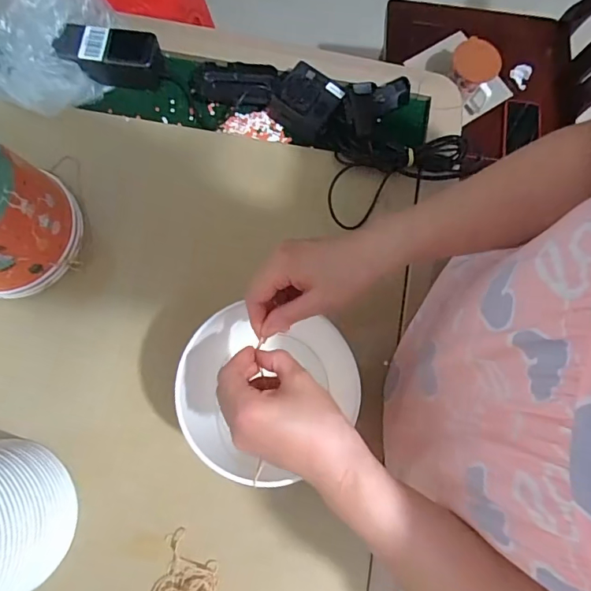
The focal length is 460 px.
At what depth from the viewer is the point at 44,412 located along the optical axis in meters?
0.535

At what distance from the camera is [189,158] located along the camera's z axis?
0.629m

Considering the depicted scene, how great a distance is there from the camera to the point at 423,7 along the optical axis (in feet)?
3.458

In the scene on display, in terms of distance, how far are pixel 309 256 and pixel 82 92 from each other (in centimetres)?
45.4

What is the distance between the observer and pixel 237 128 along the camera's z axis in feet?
2.057

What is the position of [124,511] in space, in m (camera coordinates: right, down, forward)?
(-0.188, 0.238, 0.508)

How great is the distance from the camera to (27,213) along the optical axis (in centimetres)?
47.9

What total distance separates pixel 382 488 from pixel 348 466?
0.026 m

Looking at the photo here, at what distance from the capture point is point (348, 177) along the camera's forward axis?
0.598 metres

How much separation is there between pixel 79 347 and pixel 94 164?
0.243m

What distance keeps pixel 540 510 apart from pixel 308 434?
0.141 meters

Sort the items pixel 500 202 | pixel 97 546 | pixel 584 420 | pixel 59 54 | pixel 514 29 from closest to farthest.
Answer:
1. pixel 584 420
2. pixel 500 202
3. pixel 97 546
4. pixel 59 54
5. pixel 514 29

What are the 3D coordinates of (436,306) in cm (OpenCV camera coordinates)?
(14.6, 1.2, 47.6)

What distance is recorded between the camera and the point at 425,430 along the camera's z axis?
39.3 cm

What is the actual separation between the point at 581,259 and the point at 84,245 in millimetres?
565

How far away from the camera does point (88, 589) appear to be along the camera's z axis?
49.9cm

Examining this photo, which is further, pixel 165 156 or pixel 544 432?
pixel 165 156

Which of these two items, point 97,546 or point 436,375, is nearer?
point 436,375

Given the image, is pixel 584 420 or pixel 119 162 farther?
pixel 119 162

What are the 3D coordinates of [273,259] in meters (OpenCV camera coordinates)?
(-0.017, -0.028, 0.359)

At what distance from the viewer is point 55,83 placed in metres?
0.589

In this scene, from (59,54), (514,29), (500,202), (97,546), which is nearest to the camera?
(500,202)

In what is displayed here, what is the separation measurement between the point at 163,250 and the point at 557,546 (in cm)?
53.8
